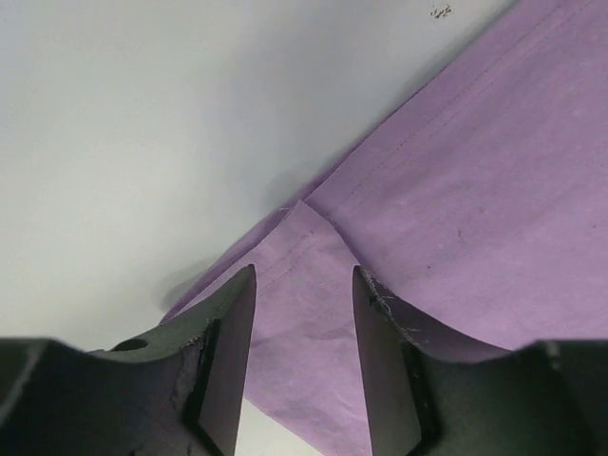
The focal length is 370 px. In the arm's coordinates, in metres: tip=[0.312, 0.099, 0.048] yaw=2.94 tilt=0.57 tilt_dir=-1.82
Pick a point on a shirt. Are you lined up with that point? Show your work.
Shirt: at (475, 190)
Going straight down, the gripper lands at: (299, 246)
Offset right in the picture: about 0.083 m
Offset up in the picture: about 0.027 m
Picture right, in the arm's axes = (cos(yaw), sin(yaw)) = (cos(2.94), sin(2.94)) = (-0.980, 0.200)
Picture up, in the arm's axes = (-sin(yaw), cos(yaw)) = (-0.200, -0.980)
Move = offset right * picture right + offset up * picture up = 0.083 * (-0.980, 0.200) + 0.027 * (-0.200, -0.980) = (-0.087, -0.010) m
Target = tip + move = (0.312, 0.099) + (-0.087, -0.010) = (0.225, 0.089) m
Distance to move = sqrt((-0.087)^2 + (-0.010)^2) = 0.088 m
Lined up (within 0.02 m)? 0.088 >= 0.02, so no
